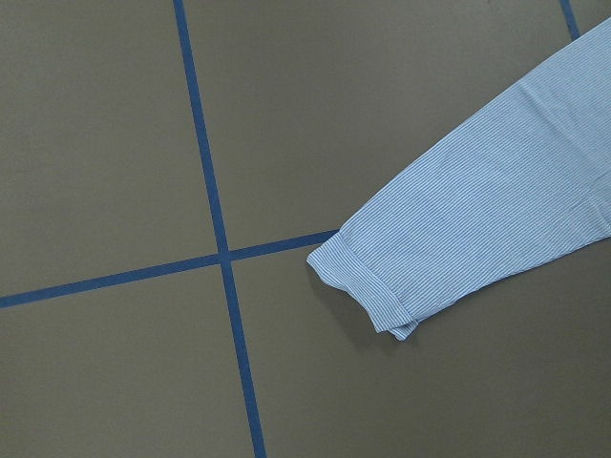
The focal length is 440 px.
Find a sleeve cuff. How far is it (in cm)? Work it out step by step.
Pixel: (368, 292)
Edges: (320, 246), (395, 328)
Apparent size = sqrt((395 - 320)**2 + (328 - 246)**2) = 111 px
Real size ~ 10.0 cm
Depth = focal length * real size / apparent size = 440 * 10.0 / 111 = 39.6 cm
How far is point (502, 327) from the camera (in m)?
0.42
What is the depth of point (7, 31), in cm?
44.9
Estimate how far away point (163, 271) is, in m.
0.42
